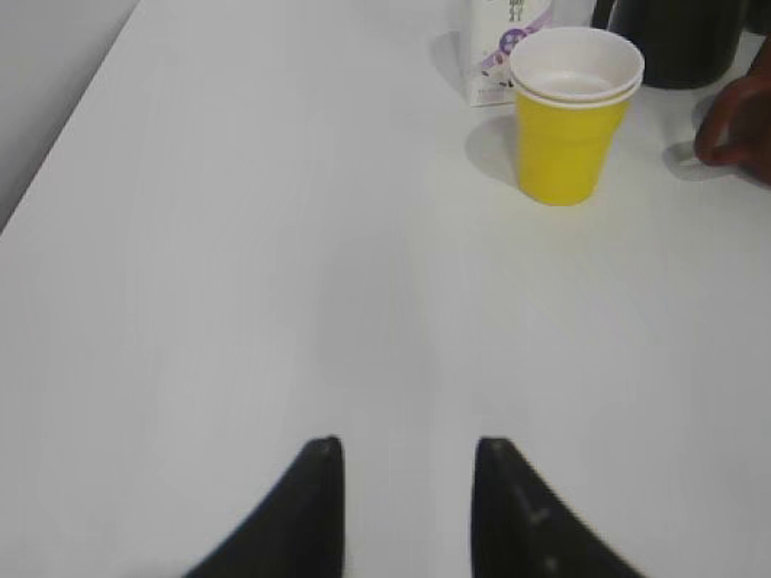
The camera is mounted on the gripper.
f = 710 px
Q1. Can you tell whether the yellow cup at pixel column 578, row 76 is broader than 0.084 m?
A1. no

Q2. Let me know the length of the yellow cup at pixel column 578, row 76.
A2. approx. 0.101 m

